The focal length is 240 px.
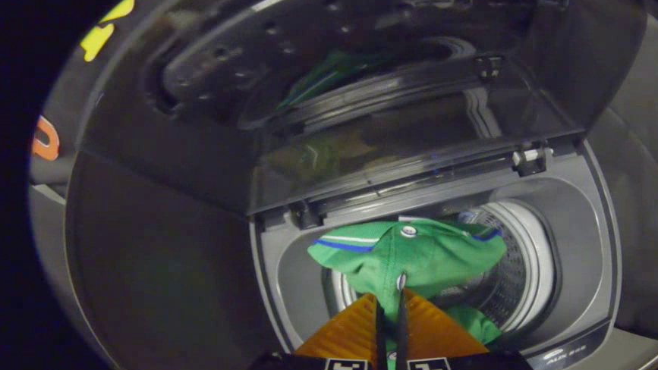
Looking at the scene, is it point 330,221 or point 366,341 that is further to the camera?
point 330,221

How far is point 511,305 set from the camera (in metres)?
0.204

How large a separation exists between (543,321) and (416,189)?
233 mm

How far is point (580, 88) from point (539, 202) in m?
0.162

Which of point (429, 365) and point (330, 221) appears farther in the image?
point (330, 221)

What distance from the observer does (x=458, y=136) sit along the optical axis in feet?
0.502

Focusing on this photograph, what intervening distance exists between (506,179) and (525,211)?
8.4 centimetres

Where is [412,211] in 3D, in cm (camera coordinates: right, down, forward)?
(7.8, 2.9, 22.0)

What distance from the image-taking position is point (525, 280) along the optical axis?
8.02 inches

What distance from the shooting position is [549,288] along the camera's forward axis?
6.61 inches

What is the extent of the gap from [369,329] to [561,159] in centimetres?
23.5

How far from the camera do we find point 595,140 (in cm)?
11.7

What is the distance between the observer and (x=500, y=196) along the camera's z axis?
0.210 metres

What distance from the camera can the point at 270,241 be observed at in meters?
0.261

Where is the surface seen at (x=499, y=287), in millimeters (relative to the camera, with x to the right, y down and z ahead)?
(204, 151, 225)

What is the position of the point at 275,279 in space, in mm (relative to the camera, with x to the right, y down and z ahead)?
(-63, 114, 244)

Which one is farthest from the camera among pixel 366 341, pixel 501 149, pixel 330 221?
pixel 330 221

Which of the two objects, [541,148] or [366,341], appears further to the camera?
[541,148]

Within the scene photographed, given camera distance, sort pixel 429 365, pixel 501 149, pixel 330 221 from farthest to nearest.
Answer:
pixel 330 221 → pixel 501 149 → pixel 429 365

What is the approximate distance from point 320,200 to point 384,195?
0.062 meters

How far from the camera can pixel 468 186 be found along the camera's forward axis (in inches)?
7.87

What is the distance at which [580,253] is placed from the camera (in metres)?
0.133

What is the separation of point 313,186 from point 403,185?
8.3cm
